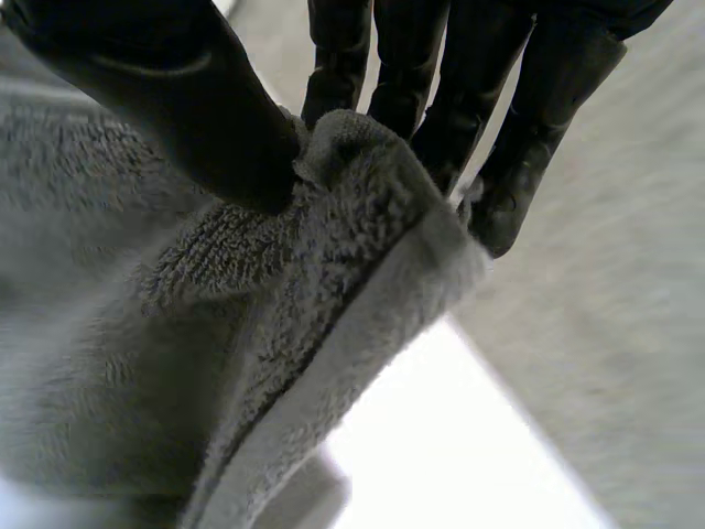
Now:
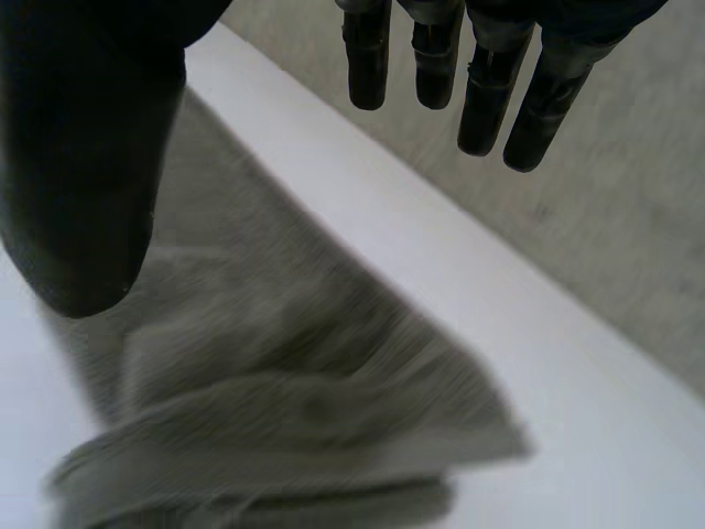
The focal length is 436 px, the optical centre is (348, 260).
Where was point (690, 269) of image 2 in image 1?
[602, 376]
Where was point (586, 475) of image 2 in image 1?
out of view
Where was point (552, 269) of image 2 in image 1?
[484, 348]
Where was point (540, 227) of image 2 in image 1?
[480, 307]
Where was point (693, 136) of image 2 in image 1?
[623, 258]
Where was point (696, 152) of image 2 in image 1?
[624, 273]
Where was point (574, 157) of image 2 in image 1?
[522, 251]
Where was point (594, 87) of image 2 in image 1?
[550, 194]
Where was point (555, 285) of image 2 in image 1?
[484, 365]
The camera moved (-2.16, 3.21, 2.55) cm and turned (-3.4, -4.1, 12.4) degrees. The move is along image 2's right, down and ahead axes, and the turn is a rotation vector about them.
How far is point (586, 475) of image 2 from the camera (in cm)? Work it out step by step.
Match in image 1: out of view, so can't triangulate
Depth by eye ≈ 34.0 cm
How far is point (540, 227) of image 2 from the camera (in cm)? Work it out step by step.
Match in image 1: (480, 307)
Lens distortion: small
Without the rotation = (480, 307) rotated by (3.4, 4.1, -12.4) degrees = (519, 249)
Disparity in y = 249 − 227 = 22 px
Pixels from centre = 249 − 260 = -11 px
Depth = (focal length × move down − pixels from centre × move ahead) ÷ disparity = (436 × 3.21 − (-11) × 2.55) ÷ 22 = (1399.56 − (-28.05)) ÷ 22 = 1427.61 ÷ 22 = 64.9 cm
